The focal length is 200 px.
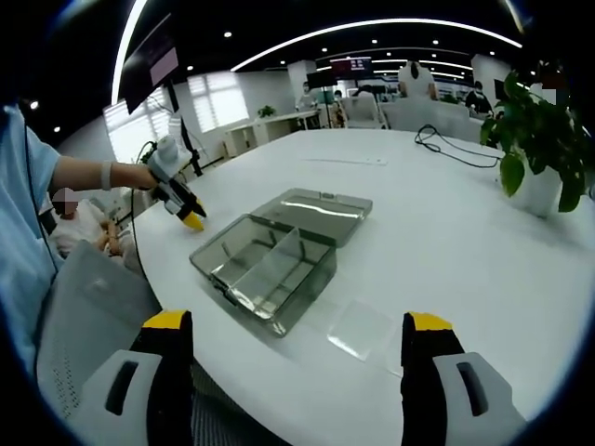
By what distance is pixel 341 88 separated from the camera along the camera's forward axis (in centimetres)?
313.7

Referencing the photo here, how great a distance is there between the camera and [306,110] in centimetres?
376.8

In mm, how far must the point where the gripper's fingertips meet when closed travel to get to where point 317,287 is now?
75

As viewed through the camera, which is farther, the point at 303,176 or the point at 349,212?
the point at 303,176

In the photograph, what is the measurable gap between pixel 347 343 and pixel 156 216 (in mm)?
652

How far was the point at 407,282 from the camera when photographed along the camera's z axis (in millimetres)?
194

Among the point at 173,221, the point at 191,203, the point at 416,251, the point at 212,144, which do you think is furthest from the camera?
the point at 212,144

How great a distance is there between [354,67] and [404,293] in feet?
9.42

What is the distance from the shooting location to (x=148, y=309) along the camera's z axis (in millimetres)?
230

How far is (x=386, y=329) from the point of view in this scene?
0.16m

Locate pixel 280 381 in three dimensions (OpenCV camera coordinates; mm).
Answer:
(-16, 139, 137)

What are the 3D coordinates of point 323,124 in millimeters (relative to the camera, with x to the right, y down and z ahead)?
(548, -2168, 3755)

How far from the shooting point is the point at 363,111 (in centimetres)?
173.0

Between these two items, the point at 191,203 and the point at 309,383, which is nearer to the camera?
the point at 309,383

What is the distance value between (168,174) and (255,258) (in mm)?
227

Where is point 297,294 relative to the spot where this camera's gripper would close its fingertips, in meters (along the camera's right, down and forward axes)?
(-0.004, -0.002, 0.043)

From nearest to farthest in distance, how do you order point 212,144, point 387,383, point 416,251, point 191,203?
point 387,383 → point 416,251 → point 191,203 → point 212,144

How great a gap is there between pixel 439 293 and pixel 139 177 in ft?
1.60

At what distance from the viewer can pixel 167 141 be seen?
0.874 ft

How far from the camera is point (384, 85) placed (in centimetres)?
406.6

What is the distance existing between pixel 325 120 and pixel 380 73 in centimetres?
281.2

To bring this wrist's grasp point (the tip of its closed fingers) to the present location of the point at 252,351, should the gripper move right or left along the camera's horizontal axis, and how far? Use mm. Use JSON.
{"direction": "left", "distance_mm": 50}

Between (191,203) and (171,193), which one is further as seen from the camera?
(191,203)

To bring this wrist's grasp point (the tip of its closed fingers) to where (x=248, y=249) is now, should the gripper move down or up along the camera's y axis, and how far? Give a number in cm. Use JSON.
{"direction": "up", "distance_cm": 2.7}

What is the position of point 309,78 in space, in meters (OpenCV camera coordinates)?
(0.207, -2.801, 2.933)

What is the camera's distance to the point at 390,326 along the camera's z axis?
159 millimetres

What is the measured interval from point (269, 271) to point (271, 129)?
3958mm
